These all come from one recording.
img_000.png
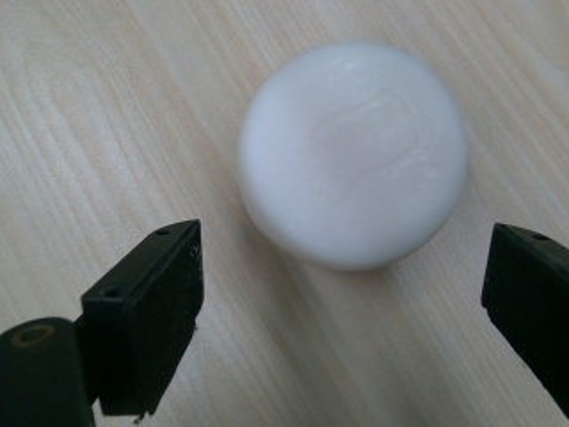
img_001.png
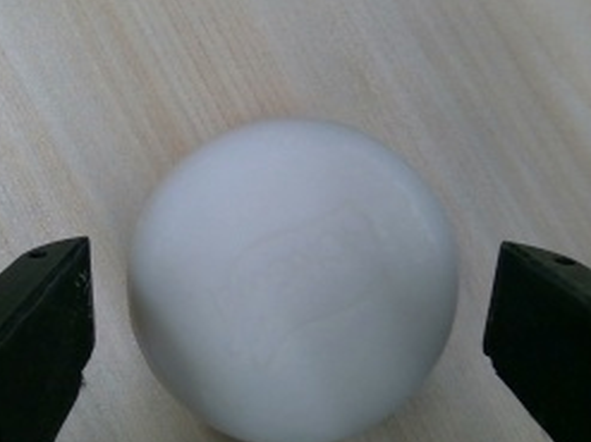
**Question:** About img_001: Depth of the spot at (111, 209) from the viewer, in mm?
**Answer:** 126 mm

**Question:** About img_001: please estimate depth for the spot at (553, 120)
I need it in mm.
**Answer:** 140 mm

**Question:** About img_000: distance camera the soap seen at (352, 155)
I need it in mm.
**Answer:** 103 mm

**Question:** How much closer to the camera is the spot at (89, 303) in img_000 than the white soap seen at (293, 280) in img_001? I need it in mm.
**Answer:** 34 mm

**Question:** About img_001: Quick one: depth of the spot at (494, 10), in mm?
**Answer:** 137 mm

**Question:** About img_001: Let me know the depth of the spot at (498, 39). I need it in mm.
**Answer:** 138 mm

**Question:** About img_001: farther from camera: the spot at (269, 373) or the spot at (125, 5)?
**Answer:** The spot at (125, 5)

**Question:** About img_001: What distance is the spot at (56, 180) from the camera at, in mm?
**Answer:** 124 mm

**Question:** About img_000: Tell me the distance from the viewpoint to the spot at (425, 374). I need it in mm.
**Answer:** 135 mm

